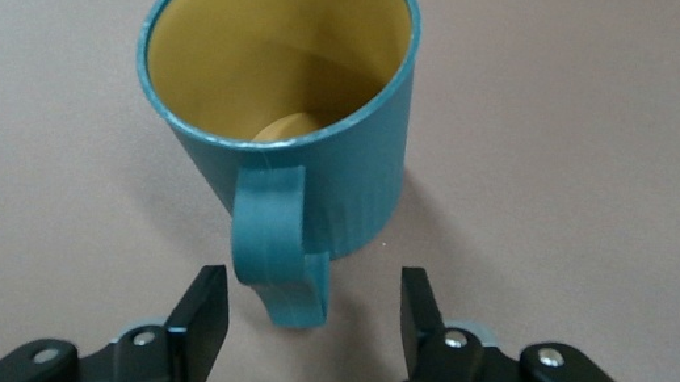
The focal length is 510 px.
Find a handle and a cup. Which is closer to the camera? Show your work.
Handle: at (289, 277), depth ≈ 12.9 cm
Cup: at (277, 54), depth ≈ 21.1 cm
Compare the depths: 12.9 < 21.1
Answer: handle
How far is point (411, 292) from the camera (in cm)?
14.1
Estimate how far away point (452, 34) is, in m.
0.274
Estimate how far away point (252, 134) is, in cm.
23.5
